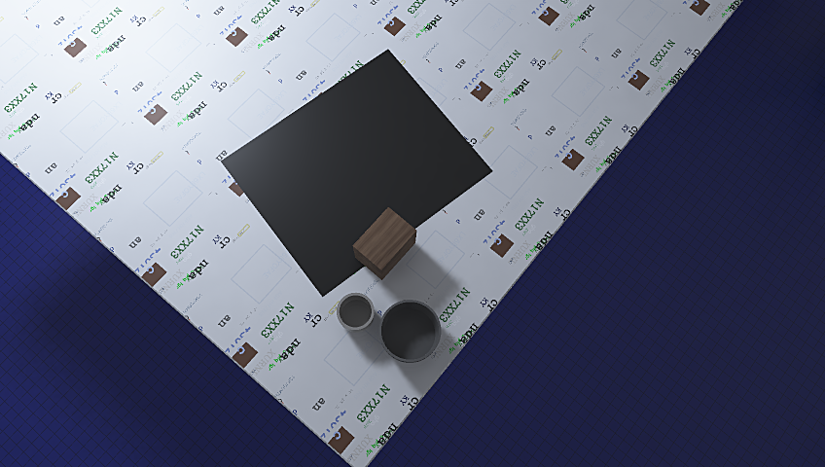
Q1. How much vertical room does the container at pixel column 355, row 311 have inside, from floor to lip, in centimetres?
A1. 2.8cm.

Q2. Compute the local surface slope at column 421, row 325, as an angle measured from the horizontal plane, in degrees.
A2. 0°.

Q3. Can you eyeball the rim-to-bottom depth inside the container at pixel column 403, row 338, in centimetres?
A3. 3.4cm.

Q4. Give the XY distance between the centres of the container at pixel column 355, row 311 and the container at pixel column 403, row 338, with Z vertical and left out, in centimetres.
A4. 7.6cm.

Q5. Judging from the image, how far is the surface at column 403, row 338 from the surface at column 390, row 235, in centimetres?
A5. 13.9cm.

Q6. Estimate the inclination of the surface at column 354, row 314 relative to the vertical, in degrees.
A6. 90°.

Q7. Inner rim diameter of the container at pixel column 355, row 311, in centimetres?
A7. 4.2cm.

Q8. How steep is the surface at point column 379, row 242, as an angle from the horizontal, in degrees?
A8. 0°.

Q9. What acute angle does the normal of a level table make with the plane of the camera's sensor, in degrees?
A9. 74°.

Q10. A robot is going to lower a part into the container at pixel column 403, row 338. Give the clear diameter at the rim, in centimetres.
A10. 7.5cm.

